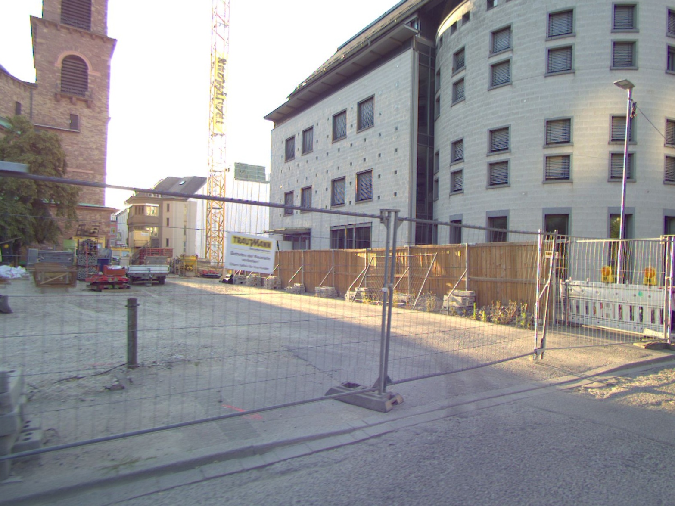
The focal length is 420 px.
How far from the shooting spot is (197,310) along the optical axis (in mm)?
10392

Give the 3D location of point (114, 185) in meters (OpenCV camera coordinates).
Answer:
(-1.58, -0.46, 2.95)

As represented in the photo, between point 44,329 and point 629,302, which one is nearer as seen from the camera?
point 44,329

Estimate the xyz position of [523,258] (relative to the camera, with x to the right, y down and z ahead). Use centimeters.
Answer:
(480, 13, 1119)

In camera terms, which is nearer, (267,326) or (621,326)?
(267,326)

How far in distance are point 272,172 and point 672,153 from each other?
74.8 feet

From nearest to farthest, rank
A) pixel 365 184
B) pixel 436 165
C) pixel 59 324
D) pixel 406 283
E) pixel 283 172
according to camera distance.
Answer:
pixel 59 324 < pixel 406 283 < pixel 436 165 < pixel 365 184 < pixel 283 172

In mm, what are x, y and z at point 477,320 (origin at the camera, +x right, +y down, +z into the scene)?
(3355, 1558, 10312)

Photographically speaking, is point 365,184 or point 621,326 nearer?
point 621,326

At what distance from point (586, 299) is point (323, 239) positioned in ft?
53.8

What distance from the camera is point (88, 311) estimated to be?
10.0 m

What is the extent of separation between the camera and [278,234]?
98.1 ft

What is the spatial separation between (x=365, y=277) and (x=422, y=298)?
4.00 m

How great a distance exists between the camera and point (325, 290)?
1841 cm

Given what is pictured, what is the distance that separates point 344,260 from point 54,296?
10.6 m

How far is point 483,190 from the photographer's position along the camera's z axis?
1643 centimetres

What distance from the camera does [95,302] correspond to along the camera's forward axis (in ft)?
38.5

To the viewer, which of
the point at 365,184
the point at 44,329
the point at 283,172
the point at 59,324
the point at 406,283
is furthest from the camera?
the point at 283,172

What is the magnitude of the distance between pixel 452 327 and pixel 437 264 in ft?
15.4

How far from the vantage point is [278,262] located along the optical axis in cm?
2300

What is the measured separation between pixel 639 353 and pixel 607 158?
9814 mm

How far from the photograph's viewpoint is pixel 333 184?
24454mm

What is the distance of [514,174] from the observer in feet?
51.4
